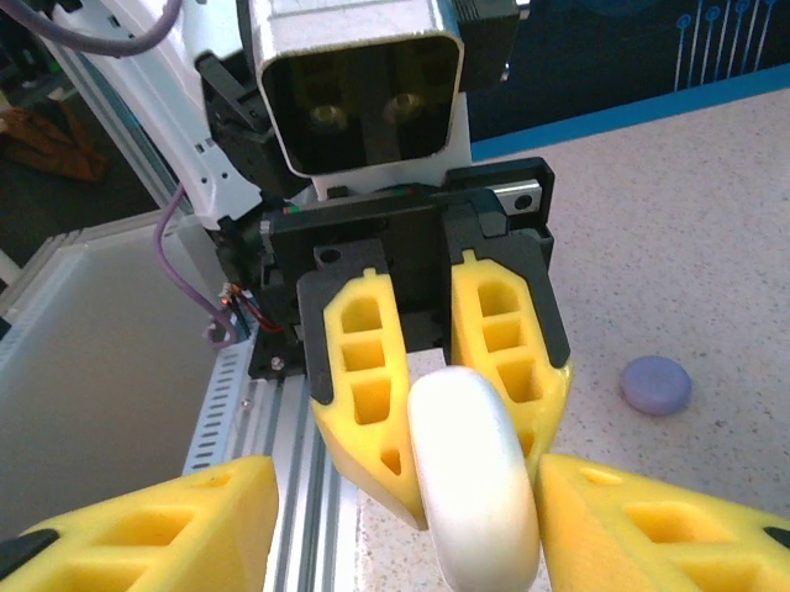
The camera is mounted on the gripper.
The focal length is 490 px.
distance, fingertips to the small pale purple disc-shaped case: 33.9cm
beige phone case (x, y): no beige phone case in view
